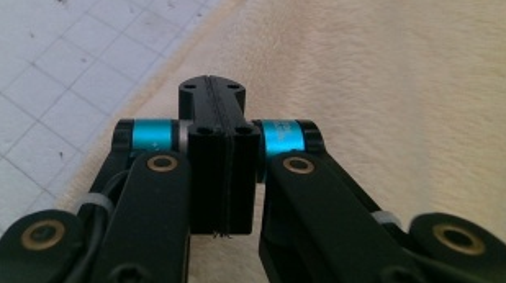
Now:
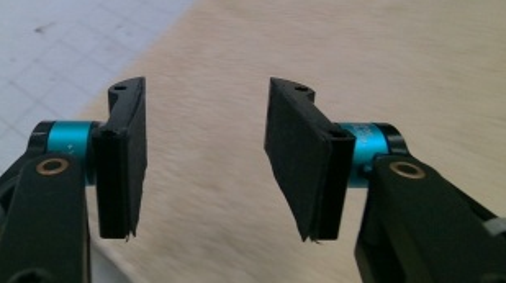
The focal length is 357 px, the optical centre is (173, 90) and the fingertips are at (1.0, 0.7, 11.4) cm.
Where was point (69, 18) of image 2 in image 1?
out of view
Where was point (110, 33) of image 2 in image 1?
[149, 4]
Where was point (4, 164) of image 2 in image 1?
[32, 168]
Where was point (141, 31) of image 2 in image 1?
[186, 3]
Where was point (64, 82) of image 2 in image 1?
[98, 64]
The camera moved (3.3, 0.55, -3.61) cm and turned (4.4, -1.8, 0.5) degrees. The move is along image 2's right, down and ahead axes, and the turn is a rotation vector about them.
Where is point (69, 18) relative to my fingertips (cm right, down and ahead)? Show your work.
In image 1: out of view, so can't triangulate
Depth: about 23.6 cm
Right of the camera = (x - centre x) * depth / focal length = (69 - 173) * 23.6 / 357 = -6.9 cm
Down from the camera = (y - centre y) * depth / focal length = (18 - 90) * 23.6 / 357 = -4.8 cm
From the fingertips = (right, down, depth) - fingertips = (-6.9, -4.8, 23.6) - (1.0, 0.7, 11.4) = (-7.9, -5.5, 12.2) cm
Between the fingers? no
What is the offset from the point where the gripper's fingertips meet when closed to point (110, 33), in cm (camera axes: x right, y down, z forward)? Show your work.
In image 1: (149, 4)
Lens distortion: small
With the camera's turn undone = (149, 4) rotated by (-4.4, 1.8, -0.5) degrees = (160, 33)
Parallax in x = 160 - 110 = 50 px
Pixels from centre = 160 - 173 = -13 px
Depth = (focal length * move right - pixels from centre * move ahead) / parallax = (357 * 3.3 - (-13) * (-3.61)) / 50 = (1178.1 - 46.93) / 50 = 1131.17 / 50 = 22.6 cm
Right of the camera = (x - centre x) * depth / focal length = (110 - 173) * 22.6 / 357 = -4.0 cm
Down from the camera = (y - centre y) * depth / focal length = (33 - 90) * 22.6 / 357 = -3.6 cm
From the fingertips = (right, down, depth) - fingertips = (-4.0, -3.6, 22.6) - (1.0, 0.7, 11.4) = (-5.0, -4.3, 11.2) cm
Between the fingers? no
